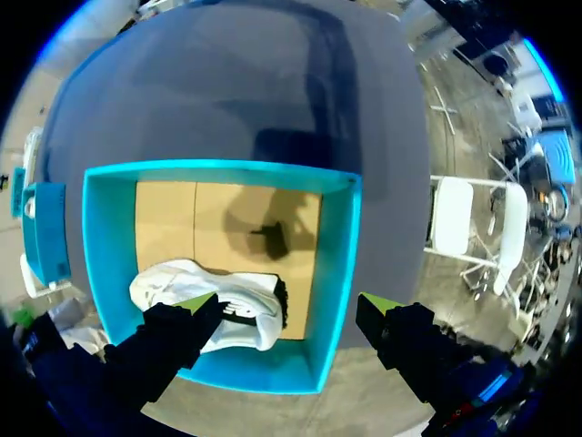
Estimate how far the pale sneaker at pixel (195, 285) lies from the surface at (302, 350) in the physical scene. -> about 8.6 inches
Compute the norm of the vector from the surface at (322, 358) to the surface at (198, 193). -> about 12.5 inches
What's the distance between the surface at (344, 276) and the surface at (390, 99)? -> about 14.4 inches
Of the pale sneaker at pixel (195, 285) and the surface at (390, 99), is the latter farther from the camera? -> yes
